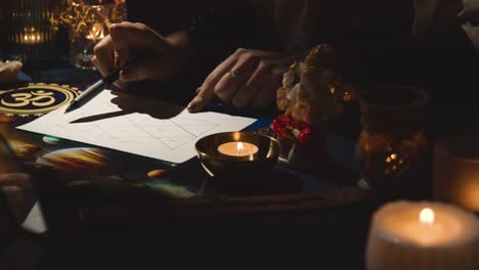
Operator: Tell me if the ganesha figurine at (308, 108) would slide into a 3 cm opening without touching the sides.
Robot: No.
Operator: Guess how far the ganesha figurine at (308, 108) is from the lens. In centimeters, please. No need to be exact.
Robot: Approximately 91 cm.
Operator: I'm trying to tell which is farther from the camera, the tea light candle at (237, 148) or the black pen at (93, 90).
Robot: The black pen.
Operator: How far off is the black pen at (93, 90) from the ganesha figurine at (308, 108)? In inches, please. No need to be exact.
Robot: Approximately 14 in.
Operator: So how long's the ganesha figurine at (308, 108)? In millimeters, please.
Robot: Approximately 118 mm.
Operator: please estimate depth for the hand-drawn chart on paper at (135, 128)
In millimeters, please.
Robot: Approximately 1059 mm.
